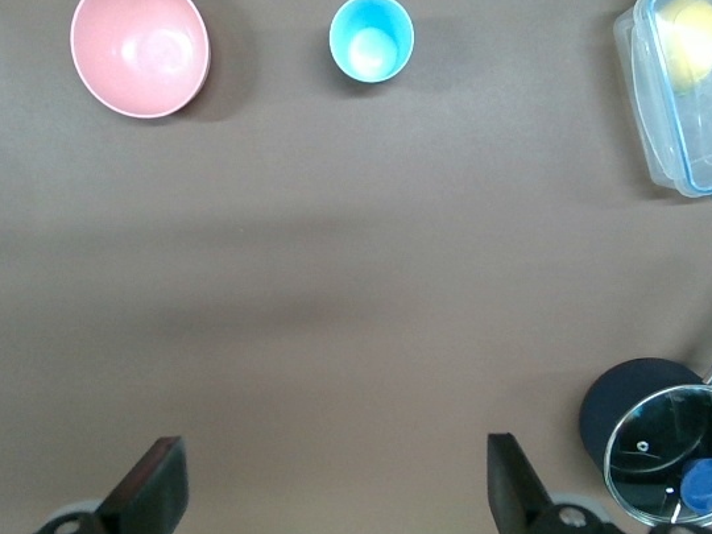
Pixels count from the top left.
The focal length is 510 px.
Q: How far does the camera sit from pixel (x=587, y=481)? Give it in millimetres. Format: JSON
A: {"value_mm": 638}
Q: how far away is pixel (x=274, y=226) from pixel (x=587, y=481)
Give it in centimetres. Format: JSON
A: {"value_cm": 50.3}
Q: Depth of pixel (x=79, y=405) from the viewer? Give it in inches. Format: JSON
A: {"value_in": 25.4}
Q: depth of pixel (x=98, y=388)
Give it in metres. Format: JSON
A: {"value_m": 0.639}
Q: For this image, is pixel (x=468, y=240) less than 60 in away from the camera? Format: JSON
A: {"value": true}
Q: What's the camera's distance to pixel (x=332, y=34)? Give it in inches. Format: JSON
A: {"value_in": 19.5}
